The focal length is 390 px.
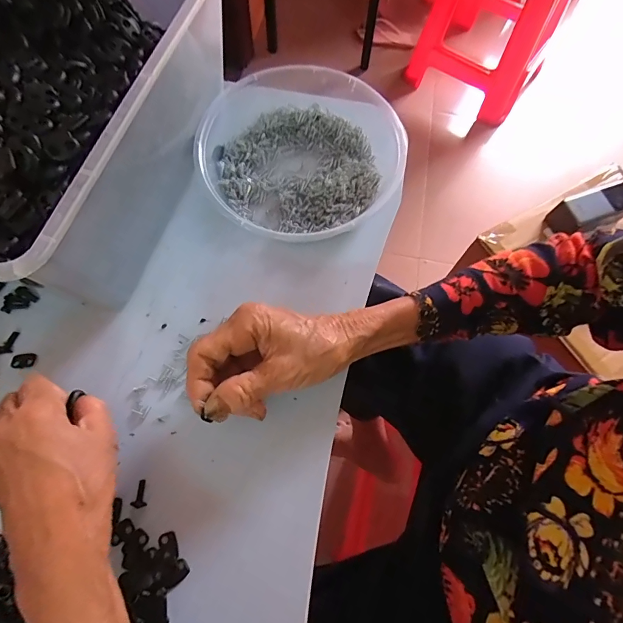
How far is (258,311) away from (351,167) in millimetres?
190

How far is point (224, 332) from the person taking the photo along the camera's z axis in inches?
10.38

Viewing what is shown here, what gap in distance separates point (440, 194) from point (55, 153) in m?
1.455

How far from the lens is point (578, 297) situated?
30.8cm

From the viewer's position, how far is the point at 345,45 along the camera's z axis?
4.980 ft

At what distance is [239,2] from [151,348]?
1.433 metres

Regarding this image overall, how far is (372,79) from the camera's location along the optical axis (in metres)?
1.493

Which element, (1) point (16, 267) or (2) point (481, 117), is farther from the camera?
(2) point (481, 117)

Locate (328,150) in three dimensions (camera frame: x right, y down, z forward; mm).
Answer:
(17, -163, 393)

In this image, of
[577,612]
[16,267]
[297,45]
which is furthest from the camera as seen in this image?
[297,45]

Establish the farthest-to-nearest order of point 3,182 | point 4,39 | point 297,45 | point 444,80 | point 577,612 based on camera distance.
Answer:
1. point 297,45
2. point 444,80
3. point 4,39
4. point 3,182
5. point 577,612

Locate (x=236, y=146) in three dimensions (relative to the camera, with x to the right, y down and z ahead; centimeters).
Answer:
(-7.4, -16.3, 38.3)

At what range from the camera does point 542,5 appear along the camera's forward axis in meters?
1.110

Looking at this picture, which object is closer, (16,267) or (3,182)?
(16,267)

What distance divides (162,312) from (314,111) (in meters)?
0.251

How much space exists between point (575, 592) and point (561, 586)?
1.1cm

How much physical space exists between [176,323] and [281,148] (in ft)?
0.671

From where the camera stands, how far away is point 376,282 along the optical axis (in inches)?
19.98

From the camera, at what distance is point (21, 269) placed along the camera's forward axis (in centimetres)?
19.9

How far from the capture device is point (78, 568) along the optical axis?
204 mm

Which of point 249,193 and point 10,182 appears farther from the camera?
point 249,193

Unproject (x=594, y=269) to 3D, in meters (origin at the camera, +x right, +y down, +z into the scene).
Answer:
(0.218, -0.033, 0.299)

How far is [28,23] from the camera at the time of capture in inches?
12.64
